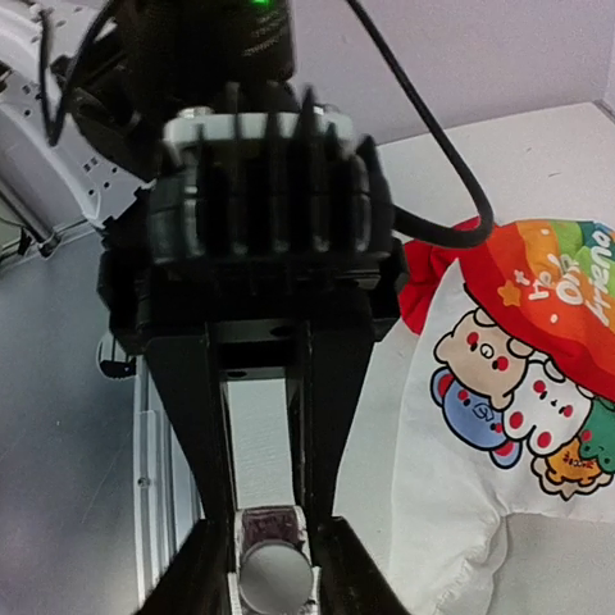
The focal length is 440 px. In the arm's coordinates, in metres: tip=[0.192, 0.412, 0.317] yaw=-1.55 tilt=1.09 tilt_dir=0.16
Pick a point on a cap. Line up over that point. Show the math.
Cap: at (272, 583)
Spot straight below the gripper: (299, 535)
Offset right in the picture ≈ -0.002 m
Offset up in the picture ≈ -0.013 m
Picture right, in the arm's axes = (cos(yaw), sin(yaw)) = (cos(-1.55), sin(-1.55)) = (0.021, -1.000)
Picture up, in the arm's axes = (-sin(yaw), cos(yaw)) = (1.000, 0.021)
Move = offset right * picture right + offset up * picture up = -0.002 * (0.021, -1.000) + (-0.013) * (1.000, 0.021) = (-0.013, 0.002) m
Target = tip + move = (0.192, 0.412) + (-0.013, 0.002) = (0.179, 0.414) m
Length of the move = sqrt((-0.013)^2 + 0.002^2) = 0.013 m
Lined up before the move (within 0.02 m)? 0.013 < 0.02, so yes
